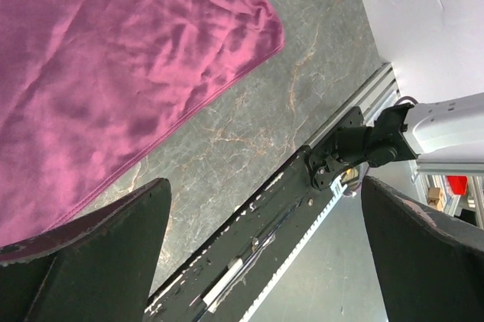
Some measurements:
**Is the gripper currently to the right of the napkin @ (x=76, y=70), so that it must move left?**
yes

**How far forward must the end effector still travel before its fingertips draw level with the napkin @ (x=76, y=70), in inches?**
6.6 inches or so.

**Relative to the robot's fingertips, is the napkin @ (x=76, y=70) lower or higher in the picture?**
In the picture, the napkin @ (x=76, y=70) appears higher than the robot's fingertips.

